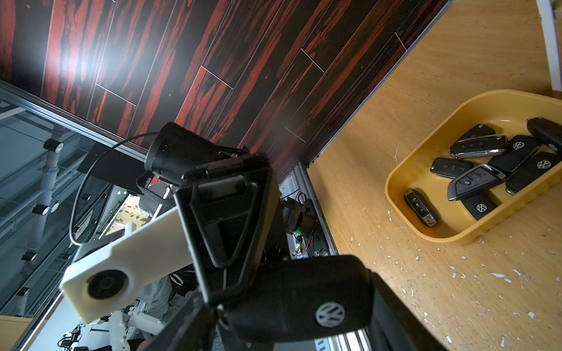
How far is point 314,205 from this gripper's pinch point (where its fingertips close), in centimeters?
57.7

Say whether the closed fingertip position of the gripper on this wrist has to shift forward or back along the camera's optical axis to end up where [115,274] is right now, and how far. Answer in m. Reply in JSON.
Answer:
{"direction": "forward", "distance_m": 0.032}

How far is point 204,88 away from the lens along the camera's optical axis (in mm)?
647

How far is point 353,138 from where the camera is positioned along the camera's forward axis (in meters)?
0.655

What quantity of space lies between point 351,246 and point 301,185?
329 millimetres

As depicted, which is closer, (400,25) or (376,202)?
(376,202)

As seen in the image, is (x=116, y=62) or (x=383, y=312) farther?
(x=116, y=62)

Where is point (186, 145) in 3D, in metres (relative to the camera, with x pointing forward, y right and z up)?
(0.197, -0.099, 0.027)

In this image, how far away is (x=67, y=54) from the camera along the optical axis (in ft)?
1.813

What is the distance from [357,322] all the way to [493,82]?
556 millimetres

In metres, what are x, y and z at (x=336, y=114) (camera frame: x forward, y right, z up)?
(0.771, 0.203, 0.218)

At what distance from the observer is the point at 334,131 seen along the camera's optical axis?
79.1 centimetres

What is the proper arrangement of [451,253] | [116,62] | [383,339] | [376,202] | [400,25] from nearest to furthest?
[383,339] → [451,253] → [376,202] → [116,62] → [400,25]

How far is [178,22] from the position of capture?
0.547 m

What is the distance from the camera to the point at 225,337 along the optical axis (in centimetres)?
8.1

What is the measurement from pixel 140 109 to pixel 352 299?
2.636 ft

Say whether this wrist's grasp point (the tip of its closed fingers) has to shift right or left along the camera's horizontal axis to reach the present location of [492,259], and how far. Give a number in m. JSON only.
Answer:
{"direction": "right", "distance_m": 0.310}

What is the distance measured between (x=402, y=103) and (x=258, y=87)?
44.7 centimetres

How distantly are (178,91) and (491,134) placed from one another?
2.574ft

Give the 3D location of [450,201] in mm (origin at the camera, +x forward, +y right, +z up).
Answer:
(342, 290, -44)

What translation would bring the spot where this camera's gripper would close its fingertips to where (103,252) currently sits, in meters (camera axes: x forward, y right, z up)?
(0.029, -0.115, 0.004)

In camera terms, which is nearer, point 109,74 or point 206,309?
point 206,309

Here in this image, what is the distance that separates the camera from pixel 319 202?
0.654 m

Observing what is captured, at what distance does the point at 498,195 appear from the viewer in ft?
1.037

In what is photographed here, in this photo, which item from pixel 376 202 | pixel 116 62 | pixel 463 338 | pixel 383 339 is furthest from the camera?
pixel 116 62

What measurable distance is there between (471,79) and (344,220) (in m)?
0.411

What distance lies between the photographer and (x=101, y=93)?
612 millimetres
